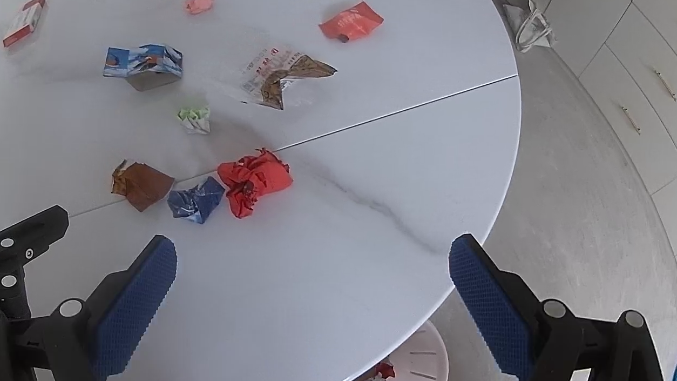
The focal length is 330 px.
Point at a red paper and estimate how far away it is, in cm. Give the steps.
Location: (251, 178)
Opposite edges: (227, 192), (288, 170)
Apparent size = √((288 - 227)² + (192 - 170)²) = 65 px
True size ≈ 5.9 cm
Distance from the camera = focal length × true size / apparent size = 330 × 5.9 / 65 = 30.0 cm
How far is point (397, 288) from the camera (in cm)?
27.3
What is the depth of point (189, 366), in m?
0.232
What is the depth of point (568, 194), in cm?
110.6
